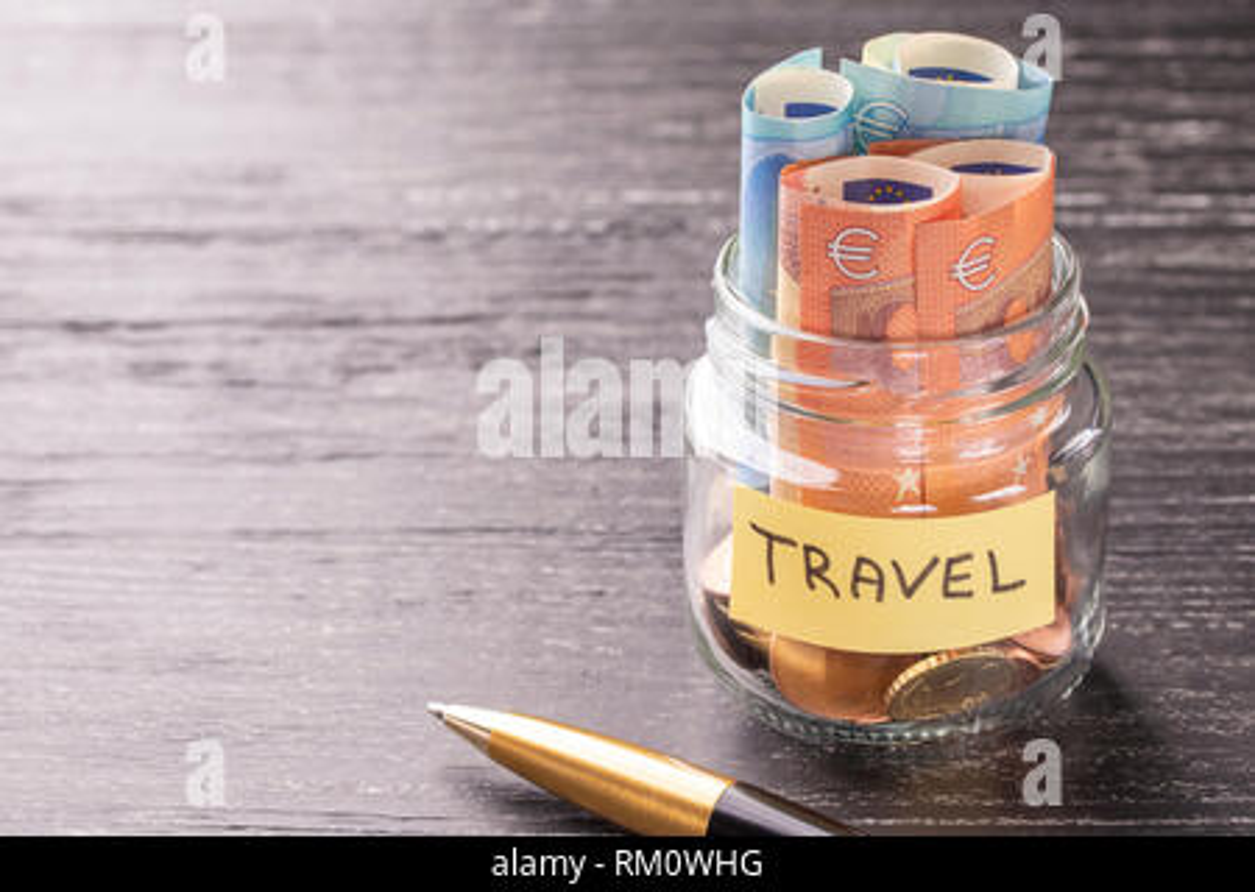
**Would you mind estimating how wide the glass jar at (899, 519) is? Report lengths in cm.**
7.8 centimetres

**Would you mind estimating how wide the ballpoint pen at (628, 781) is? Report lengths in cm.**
1.2 centimetres

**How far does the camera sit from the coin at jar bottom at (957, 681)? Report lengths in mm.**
473 millimetres

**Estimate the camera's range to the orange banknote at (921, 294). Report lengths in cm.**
44.6 centimetres

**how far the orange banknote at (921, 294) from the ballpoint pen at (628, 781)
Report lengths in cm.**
9.1 centimetres

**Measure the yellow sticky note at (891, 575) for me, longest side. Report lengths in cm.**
5.2 centimetres

